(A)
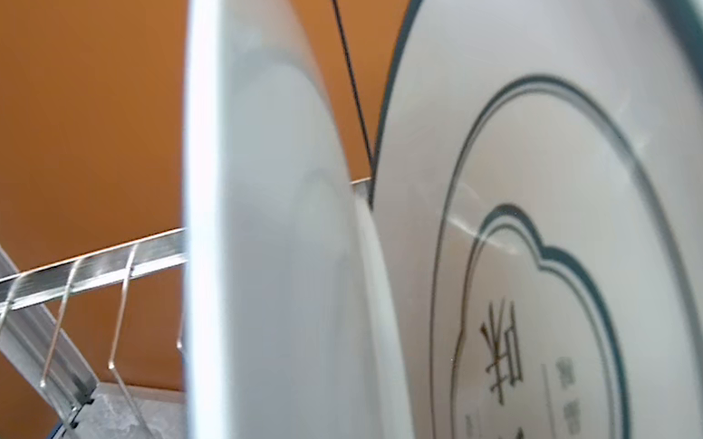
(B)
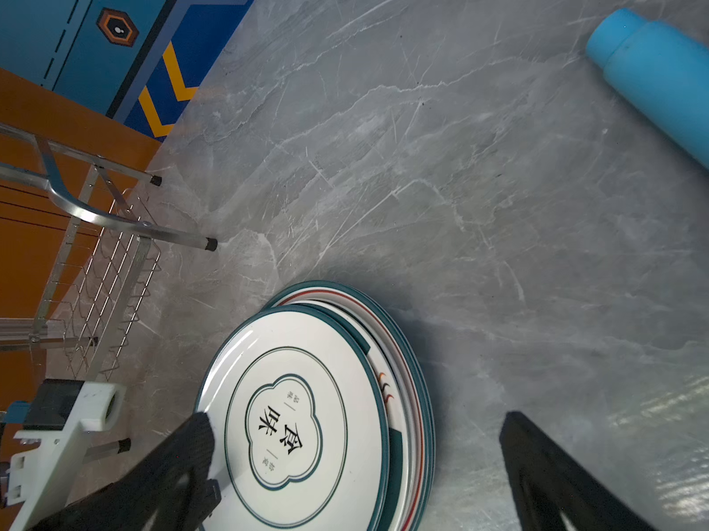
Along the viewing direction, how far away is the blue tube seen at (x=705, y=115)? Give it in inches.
5.3 inches
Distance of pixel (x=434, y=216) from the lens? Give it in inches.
9.1 inches
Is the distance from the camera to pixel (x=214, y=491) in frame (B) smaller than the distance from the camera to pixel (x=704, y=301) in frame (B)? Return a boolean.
false
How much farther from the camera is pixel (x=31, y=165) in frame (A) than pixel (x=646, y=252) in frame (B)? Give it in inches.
14.0 inches
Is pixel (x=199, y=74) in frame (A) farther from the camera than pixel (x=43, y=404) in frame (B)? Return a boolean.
false
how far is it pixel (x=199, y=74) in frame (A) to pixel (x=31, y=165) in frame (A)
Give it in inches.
20.2 inches
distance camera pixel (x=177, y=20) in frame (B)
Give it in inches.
17.6 inches
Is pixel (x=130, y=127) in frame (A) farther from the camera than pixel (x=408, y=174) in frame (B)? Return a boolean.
true
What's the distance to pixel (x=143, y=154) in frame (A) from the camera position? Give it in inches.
18.5 inches
